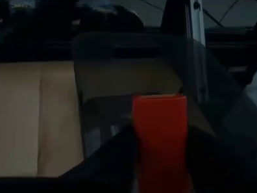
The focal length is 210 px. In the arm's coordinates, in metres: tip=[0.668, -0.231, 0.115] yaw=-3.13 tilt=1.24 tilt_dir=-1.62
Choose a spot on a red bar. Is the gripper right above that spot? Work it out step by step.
Red bar: pixel (160, 130)
Spot straight below the gripper: (162, 136)
Error right in the picture: about -0.004 m
Error up in the picture: about -0.009 m, after correcting for the viewing angle (in raw pixels, the point is above the landing spot)
Picture right, in the arm's axes = (cos(yaw), sin(yaw)) = (cos(-3.13), sin(-3.13)) = (-1.000, -0.012)
Picture up, in the arm's axes = (-sin(yaw), cos(yaw)) = (0.012, -1.000)
Move = error right * picture right + error up * picture up = -0.004 * (-1.000, -0.012) + (-0.009) * (0.012, -1.000) = (0.004, 0.009) m
New position = tip + move = (0.668, -0.231) + (0.004, 0.009) = (0.672, -0.222) m
Distance to move = sqrt(0.004^2 + 0.009^2) = 0.010 m
Lined up (within 0.02 m)? 0.010 < 0.02, so yes
